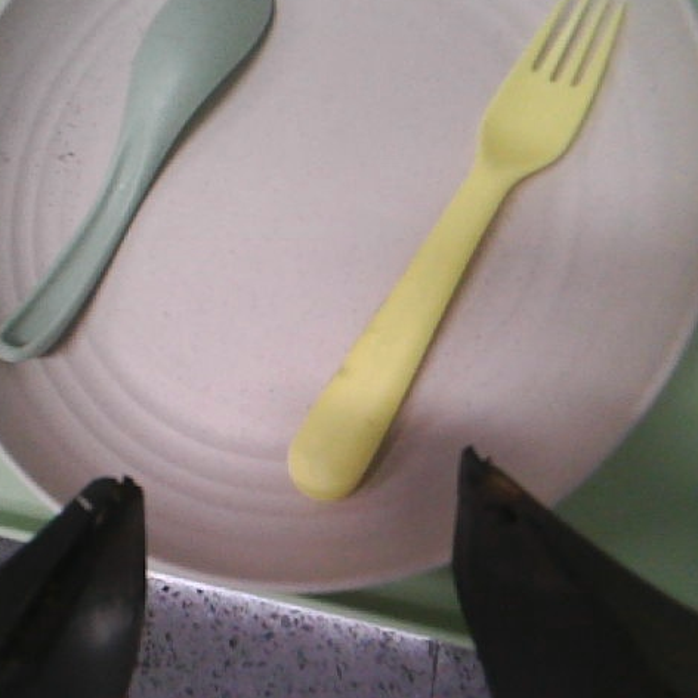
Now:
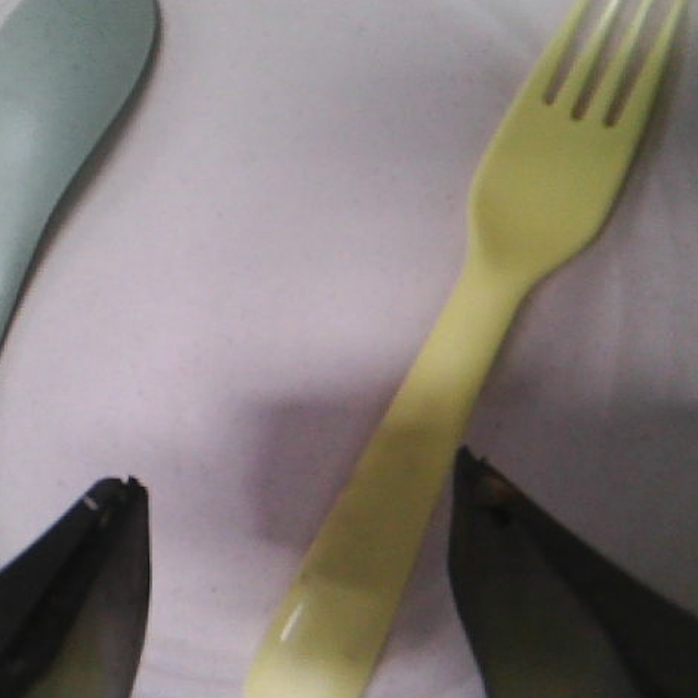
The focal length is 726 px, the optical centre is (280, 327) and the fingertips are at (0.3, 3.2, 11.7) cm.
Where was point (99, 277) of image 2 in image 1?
[211, 173]
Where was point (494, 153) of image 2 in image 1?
[497, 100]
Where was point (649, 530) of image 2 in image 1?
[587, 350]
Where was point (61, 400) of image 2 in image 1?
[173, 255]
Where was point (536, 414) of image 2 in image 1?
[512, 273]
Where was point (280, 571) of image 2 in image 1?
[322, 377]
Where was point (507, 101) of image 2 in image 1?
[508, 69]
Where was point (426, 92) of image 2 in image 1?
[454, 62]
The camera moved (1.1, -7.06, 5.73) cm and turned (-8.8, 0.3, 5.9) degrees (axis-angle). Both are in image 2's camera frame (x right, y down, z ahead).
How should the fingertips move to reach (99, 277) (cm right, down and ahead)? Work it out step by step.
In image 1: (211, 173)
Lens distortion: small
Without the rotation = (211, 173) rotated by (8.8, -0.3, -5.9) degrees = (182, 60)
Disparity in y = 60 - 277 = -217 px
Pixels from centre = 60 - 327 = -267 px
Depth = (focal length * move down - pixels from centre * move ahead) / disparity = (726 * (-7.06) - (-267) * 5.73) / (-217) = (-5125.56 - (-1529.91)) / (-217) = -3595.65 / (-217) = 16.6 cm
Right of the camera = (x - centre x) * depth / focal length = (99 - 280) * 16.6 / 726 = -4.1 cm
Down from the camera = (y - centre y) * depth / focal length = (277 - 327) * 16.6 / 726 = -1.1 cm
Offset = (right, down, depth) - fingertips = (-4.1, -1.1, 16.6) - (0.3, 3.2, 11.7) = (-4.4, -4.3, 4.9) cm
Would the fingertips close on that exact spot? no
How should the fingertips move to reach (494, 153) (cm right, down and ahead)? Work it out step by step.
In image 1: (497, 100)
Lens distortion: small
Without the rotation = (497, 100) rotated by (8.8, -0.3, -5.9) degrees = (475, -52)
Disparity in y = -52 - 153 = -205 px
Pixels from centre = -52 - 327 = -379 px
Depth = (focal length * move down - pixels from centre * move ahead) / disparity = (726 * (-7.06) - (-379) * 5.73) / (-205) = (-5125.56 - (-2171.67)) / (-205) = -2953.89 / (-205) = 14.4 cm
Right of the camera = (x - centre x) * depth / focal length = (494 - 280) * 14.4 / 726 = 4.2 cm
Down from the camera = (y - centre y) * depth / focal length = (153 - 327) * 14.4 / 726 = -3.5 cm
Offset = (right, down, depth) - fingertips = (4.2, -3.5, 14.4) - (0.3, 3.2, 11.7) = (3.9, -6.7, 2.7) cm
Would the fingertips close on that exact spot? no
